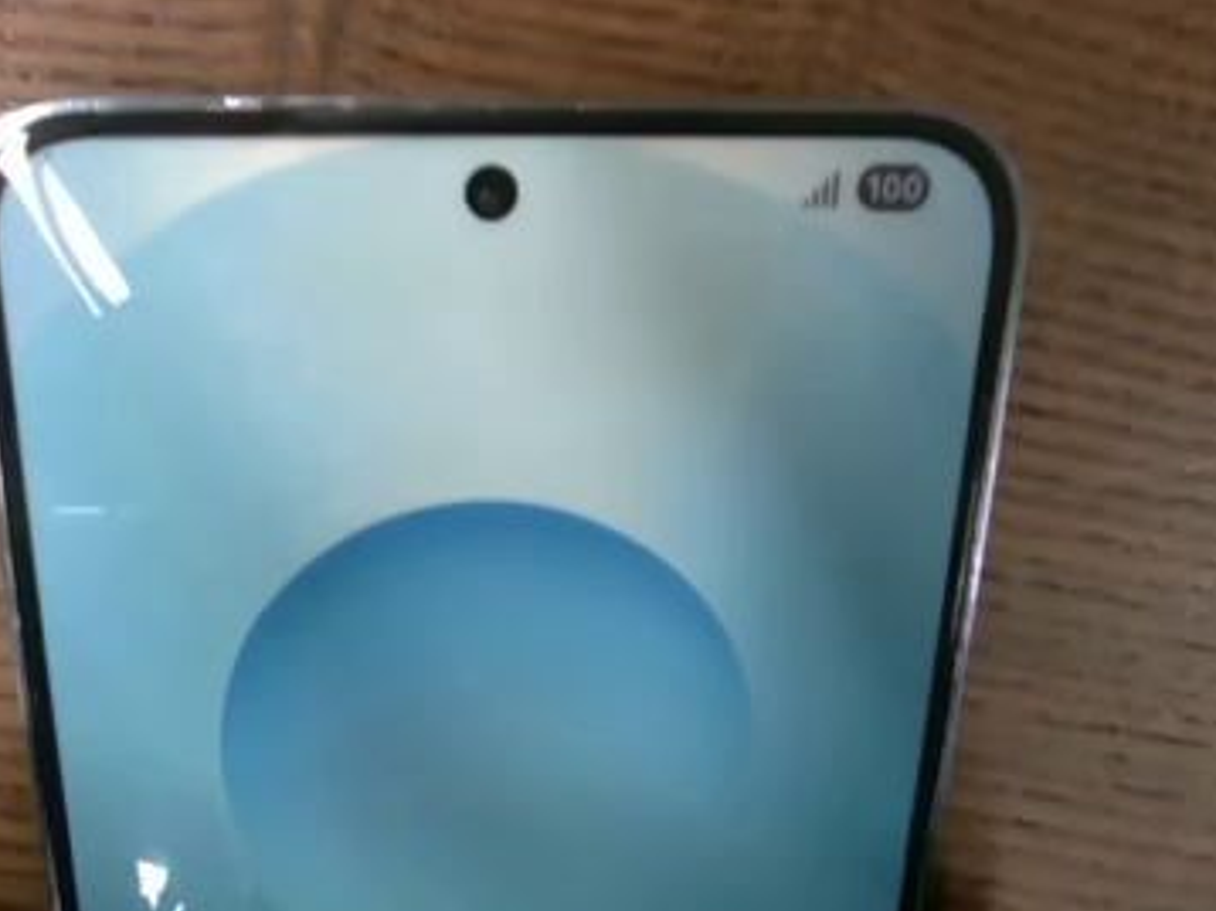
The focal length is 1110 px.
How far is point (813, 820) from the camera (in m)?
0.089
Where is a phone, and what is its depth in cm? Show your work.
Position in the image: (497, 392)
Endpoints: (22, 654), (962, 654)
Apparent size = 962 - 22 = 940 px
Physical size ≈ 7.2 cm
Distance from the camera = focal length · physical size / apparent size = 1110 · 7.2 / 940 = 8.5 cm
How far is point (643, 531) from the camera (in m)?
0.081
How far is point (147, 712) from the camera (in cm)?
8.5
